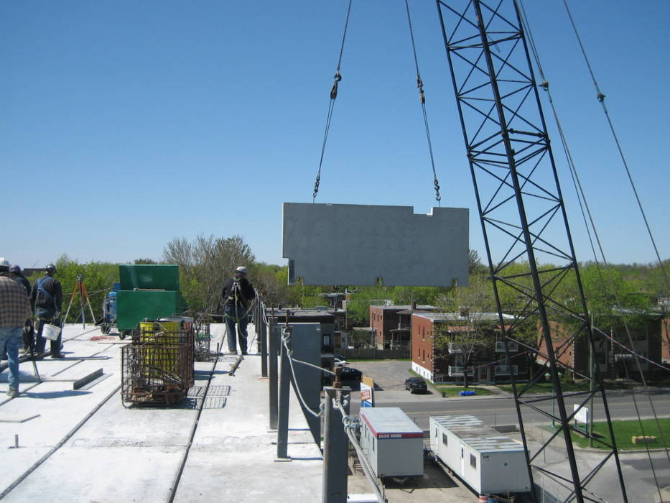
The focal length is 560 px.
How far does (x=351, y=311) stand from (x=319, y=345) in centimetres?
5924

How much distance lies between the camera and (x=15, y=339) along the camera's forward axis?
24.5 ft

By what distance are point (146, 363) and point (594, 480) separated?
32346 mm

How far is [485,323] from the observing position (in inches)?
1887

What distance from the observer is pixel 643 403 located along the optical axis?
4079 cm

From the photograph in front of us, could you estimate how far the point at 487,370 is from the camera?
48089mm

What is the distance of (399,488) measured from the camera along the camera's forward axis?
29.3 metres

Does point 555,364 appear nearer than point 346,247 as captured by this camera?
No

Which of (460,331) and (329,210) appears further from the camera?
(460,331)

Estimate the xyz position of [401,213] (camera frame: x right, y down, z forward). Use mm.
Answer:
(1492, -865, 12581)

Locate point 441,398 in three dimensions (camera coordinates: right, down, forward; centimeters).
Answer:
(829, 1138, 4316)

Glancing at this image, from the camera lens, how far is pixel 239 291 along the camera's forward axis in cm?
1108

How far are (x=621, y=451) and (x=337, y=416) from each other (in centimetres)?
3244

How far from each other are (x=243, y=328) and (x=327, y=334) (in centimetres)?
3012

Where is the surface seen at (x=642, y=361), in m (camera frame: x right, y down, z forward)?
(22.52, 8.08, 40.60)

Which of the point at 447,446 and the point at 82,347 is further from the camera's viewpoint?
the point at 447,446

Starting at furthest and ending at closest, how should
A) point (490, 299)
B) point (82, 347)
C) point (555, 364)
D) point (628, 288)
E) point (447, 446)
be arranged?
point (490, 299)
point (628, 288)
point (447, 446)
point (555, 364)
point (82, 347)

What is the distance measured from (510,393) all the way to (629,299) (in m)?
12.2

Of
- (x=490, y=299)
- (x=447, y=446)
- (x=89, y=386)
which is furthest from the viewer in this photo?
(x=490, y=299)

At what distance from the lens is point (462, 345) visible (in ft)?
153

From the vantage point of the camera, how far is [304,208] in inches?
515

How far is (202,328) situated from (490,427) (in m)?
23.1

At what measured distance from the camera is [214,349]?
1238 centimetres
